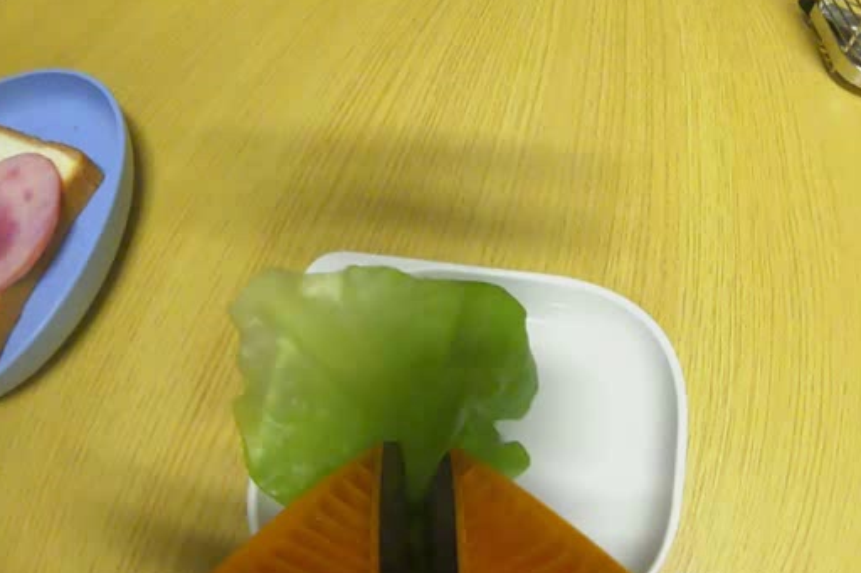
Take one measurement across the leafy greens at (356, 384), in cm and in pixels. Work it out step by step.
Actual span: about 9.0 cm
Edges: (241, 390), (537, 376)
Span in pixels = sqrt((537 - 241)^2 + (390 - 376)^2) = 296 px
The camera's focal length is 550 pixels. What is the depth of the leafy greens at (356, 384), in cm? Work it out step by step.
Depth = focal length * actual span / span in pixels = 550 * 9.0 / 296 = 16.7 cm
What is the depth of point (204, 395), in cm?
18.9
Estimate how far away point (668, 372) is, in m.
0.185
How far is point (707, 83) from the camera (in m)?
0.282
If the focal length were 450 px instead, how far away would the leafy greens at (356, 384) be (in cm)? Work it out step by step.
Depth = focal length * actual span / span in pixels = 450 * 9.0 / 296 = 13.7 cm
